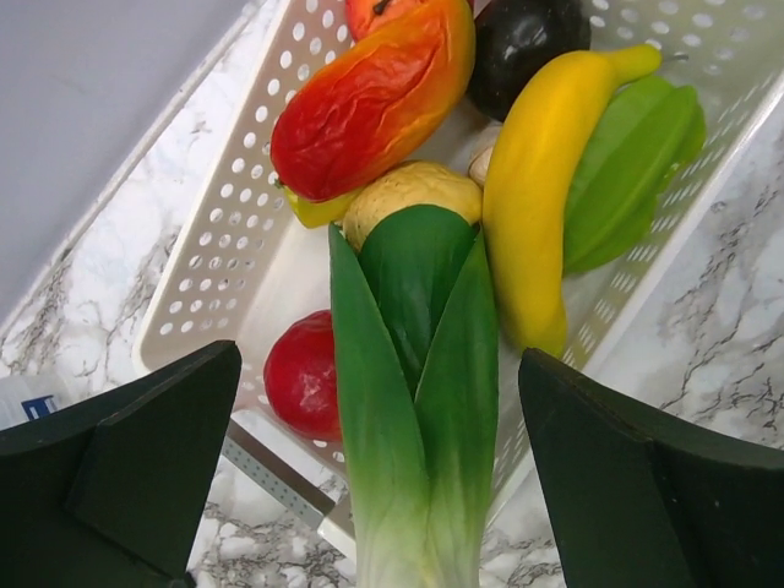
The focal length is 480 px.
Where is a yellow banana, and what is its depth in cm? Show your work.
Location: (554, 116)
Opposite edges: (503, 323), (595, 51)
Apparent span = √((595 - 503)² + (323 - 51)²) = 287 px
True span ≈ 12.6 cm
Distance from the camera = focal length · true span / apparent span = 480 · 12.6 / 287 = 21.1 cm
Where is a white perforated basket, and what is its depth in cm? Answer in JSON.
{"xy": [246, 275], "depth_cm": 31.7}
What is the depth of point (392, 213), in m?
0.220
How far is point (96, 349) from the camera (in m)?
0.397
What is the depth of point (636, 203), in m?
0.209
